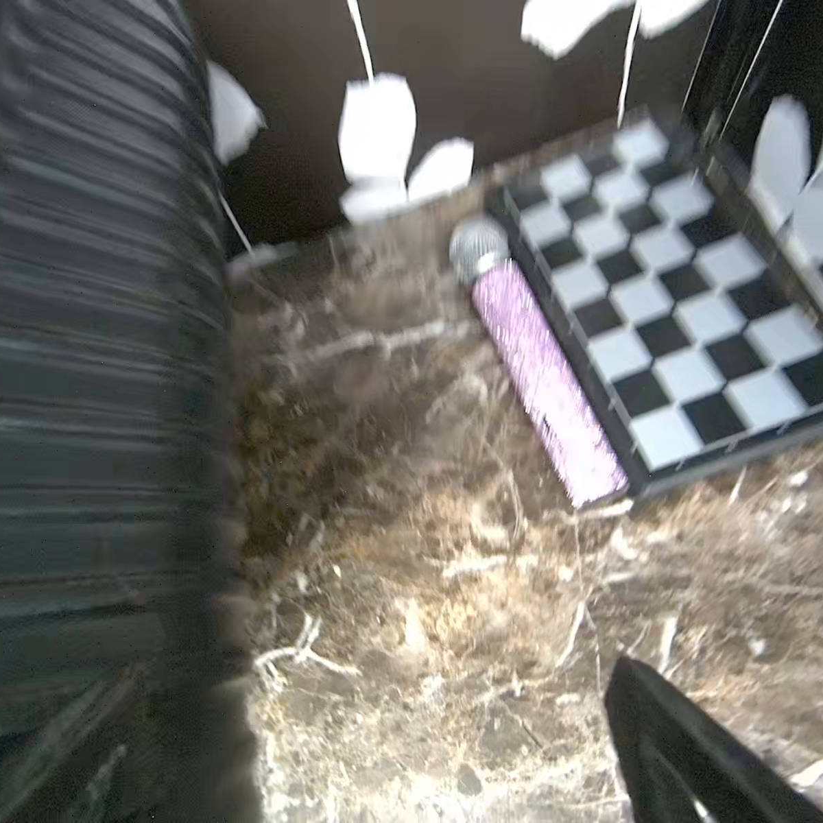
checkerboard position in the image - (673,300)
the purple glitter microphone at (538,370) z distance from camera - 0.341 m
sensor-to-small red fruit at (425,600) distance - no small red fruit in view
